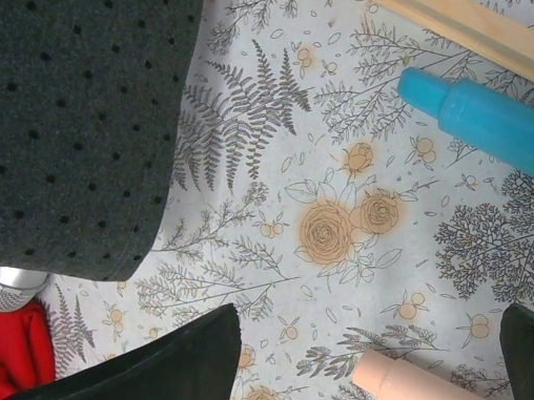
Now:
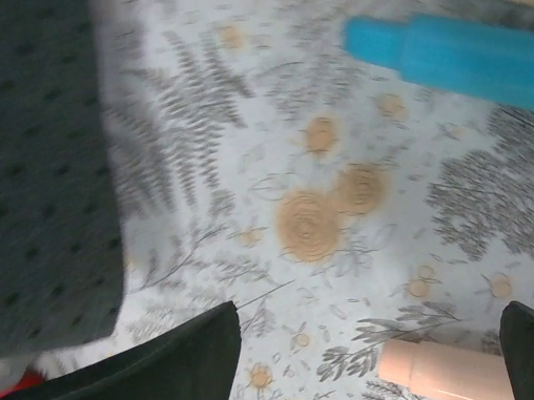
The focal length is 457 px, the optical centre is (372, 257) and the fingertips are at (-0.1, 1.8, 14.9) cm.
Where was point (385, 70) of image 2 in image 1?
[428, 117]
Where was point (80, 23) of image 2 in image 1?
[188, 15]
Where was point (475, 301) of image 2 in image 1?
[455, 335]
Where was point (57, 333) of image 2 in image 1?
[88, 260]
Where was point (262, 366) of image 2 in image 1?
[248, 349]
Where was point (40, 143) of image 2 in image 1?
[127, 100]
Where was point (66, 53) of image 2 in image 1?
[172, 35]
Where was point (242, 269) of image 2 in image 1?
[256, 255]
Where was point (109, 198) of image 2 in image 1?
[167, 161]
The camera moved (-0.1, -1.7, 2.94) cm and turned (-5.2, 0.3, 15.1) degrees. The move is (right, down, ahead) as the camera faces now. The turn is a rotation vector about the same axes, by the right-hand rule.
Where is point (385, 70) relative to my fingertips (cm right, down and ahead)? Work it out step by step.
Match in image 1: (428, 117)
Lens distortion: small
Corrected for the turn = (428, 117) rotated by (5.2, -0.3, -15.1) degrees = (382, 61)
Parallax in y = 61 − 70 = -9 px, too small to triangulate
Estimated depth ≈ 24.6 cm
Right of the camera = (x − centre x) × depth ÷ focal length = (385 − 372) × 24.6 ÷ 457 = 0.7 cm
Down from the camera = (y − centre y) × depth ÷ focal length = (70 − 257) × 24.6 ÷ 457 = -10.1 cm
From the fingertips = (right, down, depth) − fingertips = (0.7, -10.1, 24.6) − (-0.1, 1.8, 14.9) = (0.8, -11.9, 9.7) cm
Between the fingers? no
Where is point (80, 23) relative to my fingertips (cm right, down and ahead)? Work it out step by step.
Match in image 1: (188, 15)
Lens distortion: small
Corrected for the turn = (188, 15) rotated by (5.2, -0.3, -15.1) degrees = (111, 20)
Parallax in x = 111 − 80 = 31 px
Pixels from centre = 111 − 372 = -261 px
Depth = (focal length × move right − pixels from centre × move ahead) ÷ parallax = (457 × (-0.1) − (-261) × 2.94) ÷ 31 = (-45.7 − (-767.34)) ÷ 31 = 721.64 ÷ 31 = 23.3 cm
Right of the camera ≈ -15.1 cm
Down from the camera ≈ -12.1 cm
From the fingertips = (right, down, depth) − fingertips = (-15.1, -12.1, 23.3) − (-0.1, 1.8, 14.9) = (-15.0, -13.9, 8.4) cm
Between the fingers? no
